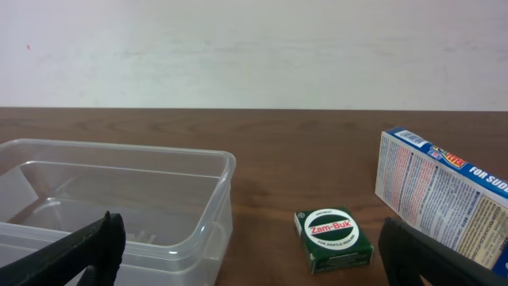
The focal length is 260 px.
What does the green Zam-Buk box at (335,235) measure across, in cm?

6.3 centimeters.

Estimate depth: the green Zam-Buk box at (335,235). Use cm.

26.6 centimeters.

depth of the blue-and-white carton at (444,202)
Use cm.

24.8 centimeters.

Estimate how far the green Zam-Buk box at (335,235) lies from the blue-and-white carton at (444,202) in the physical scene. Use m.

0.110 meters.

